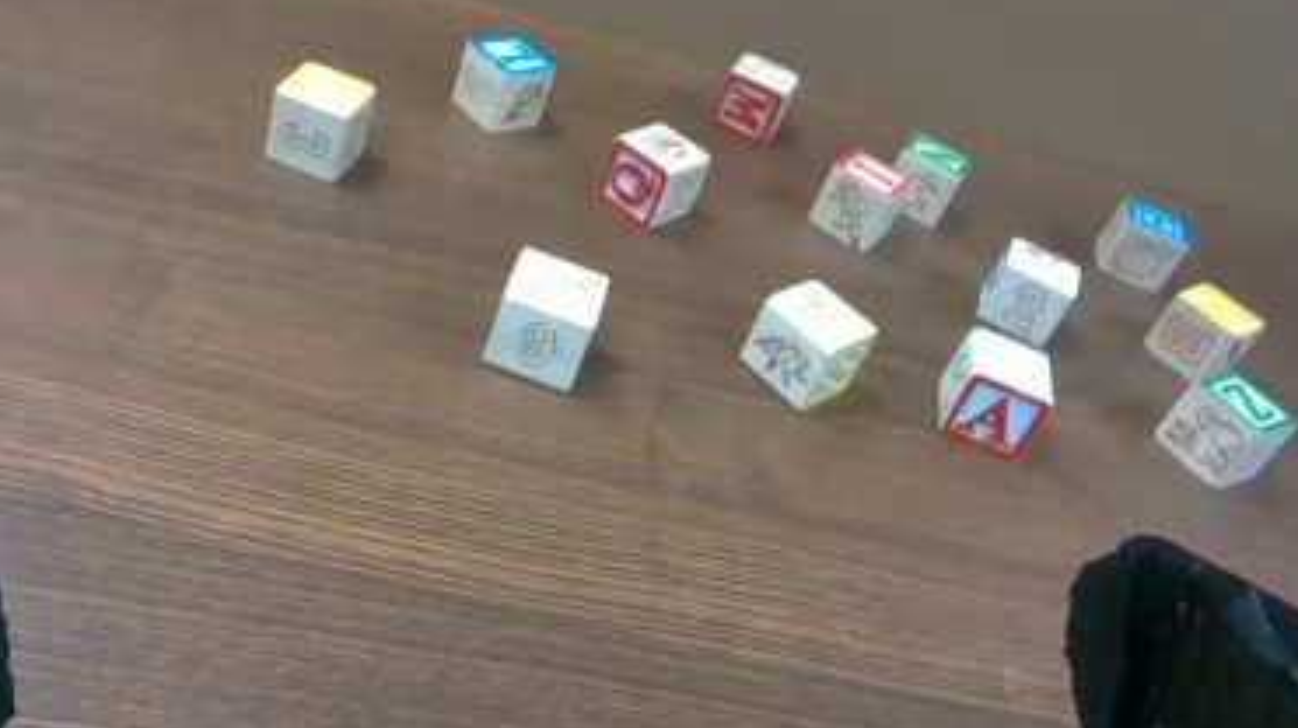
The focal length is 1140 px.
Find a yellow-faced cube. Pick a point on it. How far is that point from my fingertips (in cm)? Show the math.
Where the fingertips would meet: pixel (548, 601), depth ≈ 9.5 cm
Yellow-faced cube: pixel (1205, 330), depth ≈ 48.2 cm
Forward = object depth - fingertip depth = 48.2 - 9.5 = 38.7 cm
Right of the fingertips ≈ 27.6 cm
Down from the fingertips ≈ 2.2 cm
Total distance = √(forward² + right² + down²) = √(38.7² + 27.6² + 2.2²) = 47.6 cm
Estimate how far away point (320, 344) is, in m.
0.354
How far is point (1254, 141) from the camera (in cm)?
65.2
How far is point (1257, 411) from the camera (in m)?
0.422
